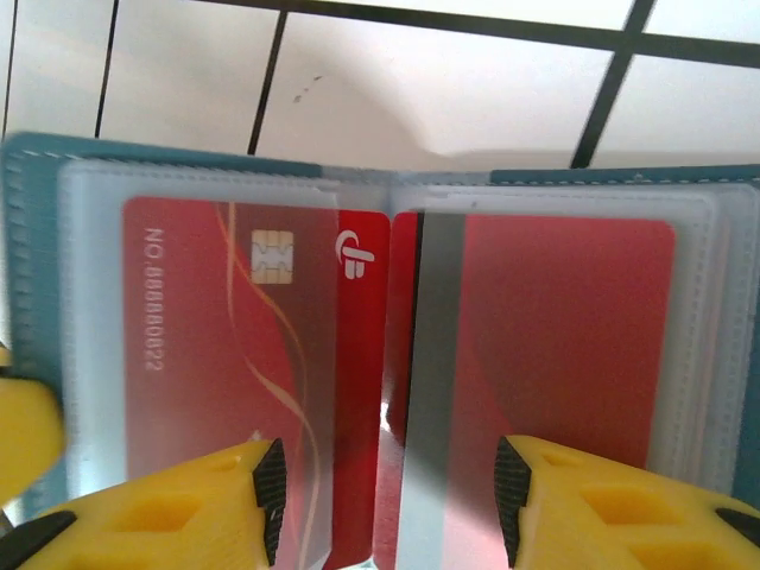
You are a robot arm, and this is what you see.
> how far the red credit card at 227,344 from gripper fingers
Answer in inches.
~1.6 inches
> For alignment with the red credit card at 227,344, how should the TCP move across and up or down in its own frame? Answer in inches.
1.2 inches to the left / 0.9 inches up
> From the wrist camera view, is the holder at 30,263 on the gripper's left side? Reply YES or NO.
YES
